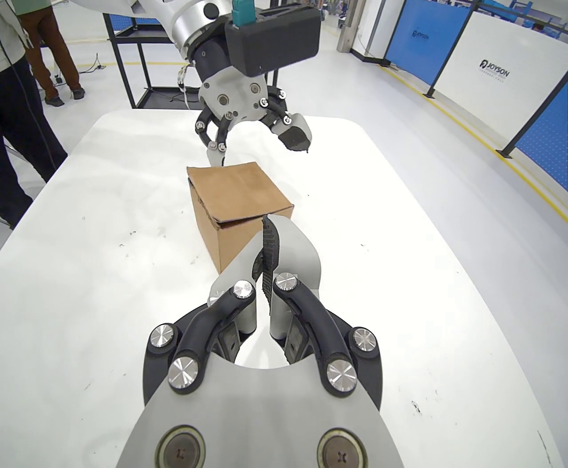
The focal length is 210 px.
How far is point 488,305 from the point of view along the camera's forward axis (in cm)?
99.6

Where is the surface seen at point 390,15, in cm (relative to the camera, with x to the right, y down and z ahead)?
(180.0, -317.7, 278.2)

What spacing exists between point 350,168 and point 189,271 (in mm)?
331

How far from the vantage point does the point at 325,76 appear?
2.772 metres

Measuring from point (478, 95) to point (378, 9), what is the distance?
199.2cm

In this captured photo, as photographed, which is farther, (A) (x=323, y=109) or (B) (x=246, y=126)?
(A) (x=323, y=109)

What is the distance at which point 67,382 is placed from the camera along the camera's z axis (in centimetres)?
17.2

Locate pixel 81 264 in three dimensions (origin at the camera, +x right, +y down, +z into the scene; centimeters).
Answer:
(-21.0, 3.8, 23.7)

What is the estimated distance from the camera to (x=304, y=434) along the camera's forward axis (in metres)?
0.050

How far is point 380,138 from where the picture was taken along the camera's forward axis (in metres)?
1.896

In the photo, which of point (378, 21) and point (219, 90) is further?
point (378, 21)

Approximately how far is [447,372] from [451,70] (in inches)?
140.30

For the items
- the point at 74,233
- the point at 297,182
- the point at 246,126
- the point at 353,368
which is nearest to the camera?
the point at 353,368

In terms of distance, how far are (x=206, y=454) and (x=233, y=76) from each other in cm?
27.9

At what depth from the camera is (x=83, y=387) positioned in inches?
6.73

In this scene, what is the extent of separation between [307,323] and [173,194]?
0.974 ft

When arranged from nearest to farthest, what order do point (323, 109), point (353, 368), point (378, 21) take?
point (353, 368) < point (323, 109) < point (378, 21)

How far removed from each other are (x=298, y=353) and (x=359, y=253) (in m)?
0.228

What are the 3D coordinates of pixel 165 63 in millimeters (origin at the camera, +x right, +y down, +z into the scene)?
(-1224, -2007, 2442)

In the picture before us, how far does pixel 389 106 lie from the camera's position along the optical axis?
2.378 metres

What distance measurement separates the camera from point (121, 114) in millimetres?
446

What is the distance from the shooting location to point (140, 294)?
0.730ft
